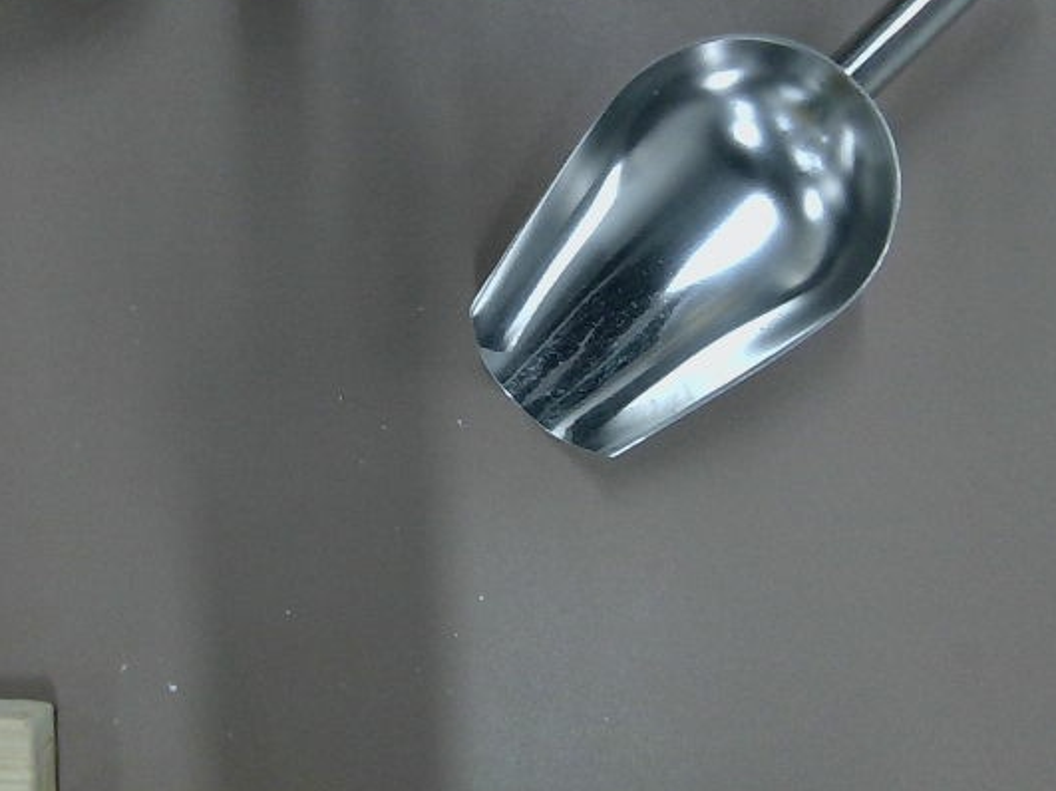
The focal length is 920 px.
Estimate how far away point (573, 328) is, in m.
0.308
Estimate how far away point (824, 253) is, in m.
0.293
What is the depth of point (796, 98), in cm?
28.4
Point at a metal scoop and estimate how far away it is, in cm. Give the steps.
Position in the image: (714, 221)
Edges: (680, 50), (896, 203)
Span in the image = sqrt((896 - 680)^2 + (203 - 50)^2) = 265 px
True span: about 8.0 cm
Distance = focal length * true span / span in the image = 920 * 8.0 / 265 = 27.8 cm
